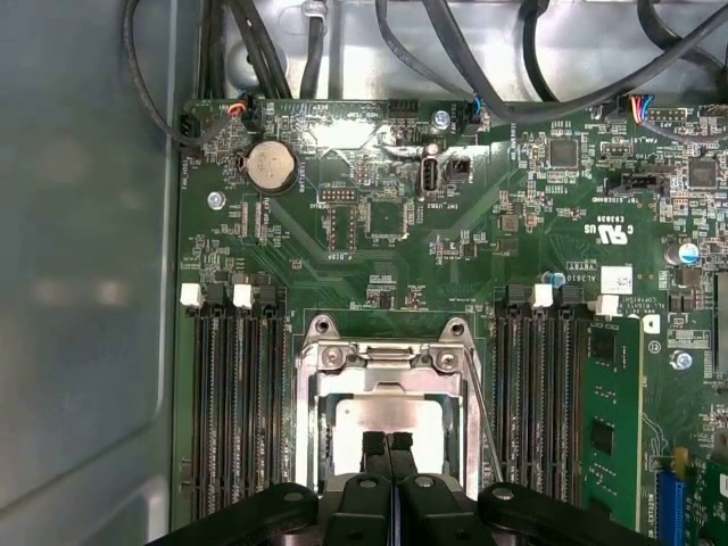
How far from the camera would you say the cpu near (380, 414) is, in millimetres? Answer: 178
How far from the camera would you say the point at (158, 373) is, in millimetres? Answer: 182
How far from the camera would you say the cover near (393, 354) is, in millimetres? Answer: 182
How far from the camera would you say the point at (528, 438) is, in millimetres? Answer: 184
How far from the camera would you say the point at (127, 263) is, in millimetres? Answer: 158
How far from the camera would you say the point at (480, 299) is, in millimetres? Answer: 188
